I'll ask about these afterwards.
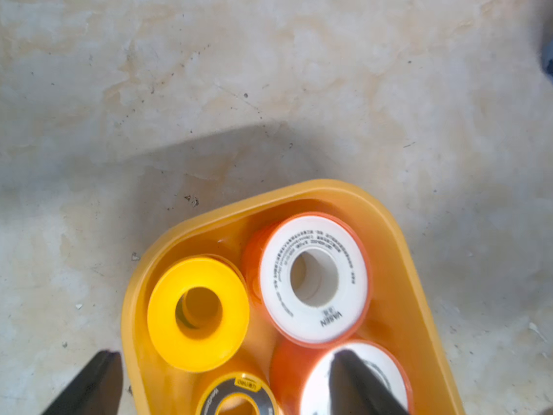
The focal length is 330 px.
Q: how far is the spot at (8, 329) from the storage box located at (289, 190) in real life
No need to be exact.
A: 20 centimeters
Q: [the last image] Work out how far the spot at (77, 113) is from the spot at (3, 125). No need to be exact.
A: 5 centimeters
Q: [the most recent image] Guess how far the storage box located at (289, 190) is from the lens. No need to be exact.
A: 19 centimeters
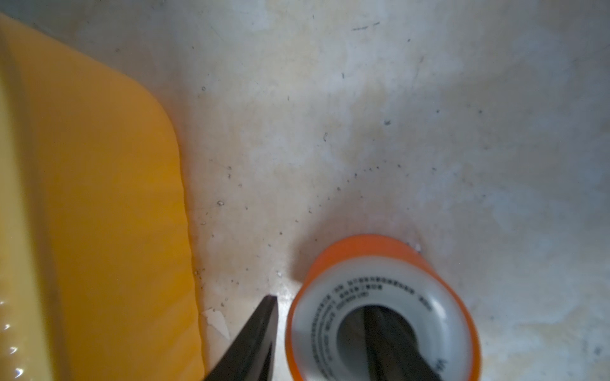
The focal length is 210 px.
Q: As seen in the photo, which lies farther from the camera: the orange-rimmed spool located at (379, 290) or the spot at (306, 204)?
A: the spot at (306, 204)
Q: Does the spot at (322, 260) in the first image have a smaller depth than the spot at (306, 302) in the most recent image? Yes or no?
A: no
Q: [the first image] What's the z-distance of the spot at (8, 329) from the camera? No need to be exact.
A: 19 centimeters
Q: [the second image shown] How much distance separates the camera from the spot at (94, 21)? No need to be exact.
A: 12 centimeters
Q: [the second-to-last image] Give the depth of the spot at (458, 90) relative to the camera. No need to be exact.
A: 31 centimeters
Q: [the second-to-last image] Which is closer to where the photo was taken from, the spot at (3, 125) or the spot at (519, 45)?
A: the spot at (3, 125)
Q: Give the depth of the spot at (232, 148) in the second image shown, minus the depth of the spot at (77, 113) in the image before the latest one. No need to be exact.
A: -10 centimeters
